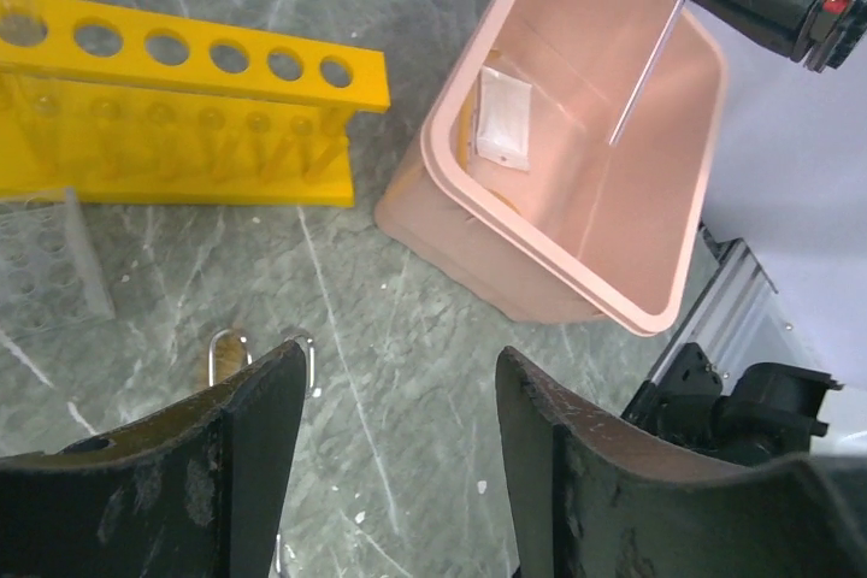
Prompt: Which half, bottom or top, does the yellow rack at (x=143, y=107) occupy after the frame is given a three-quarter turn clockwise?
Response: Bottom

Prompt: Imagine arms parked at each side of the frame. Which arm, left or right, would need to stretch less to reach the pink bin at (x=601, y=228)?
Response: Right

